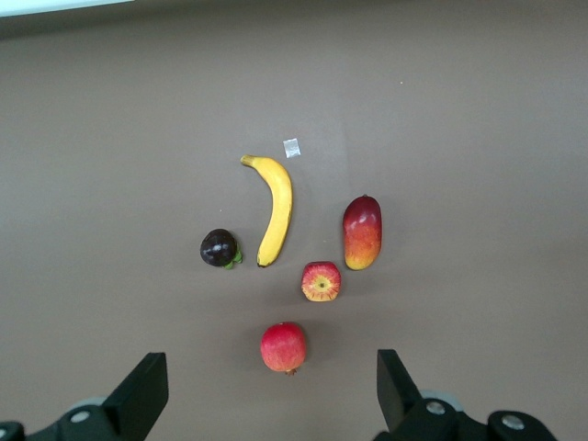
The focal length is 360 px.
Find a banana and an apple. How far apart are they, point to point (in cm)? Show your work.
Banana: pixel (268, 167), depth ≈ 58.8 cm
Apple: pixel (322, 276), depth ≈ 56.5 cm
Offset across the image ≈ 19.5 cm
Depth offset = 58.8 − 56.5 = 2.3 cm
Total distance = √(offset across the image² + depth offset²) = √(19.5² + 2.3²) = 19.6 cm
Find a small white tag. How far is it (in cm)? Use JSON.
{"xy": [290, 146], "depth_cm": 61.1}
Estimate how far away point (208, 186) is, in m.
0.62
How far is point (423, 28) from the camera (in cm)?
59.2
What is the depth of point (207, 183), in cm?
61.8
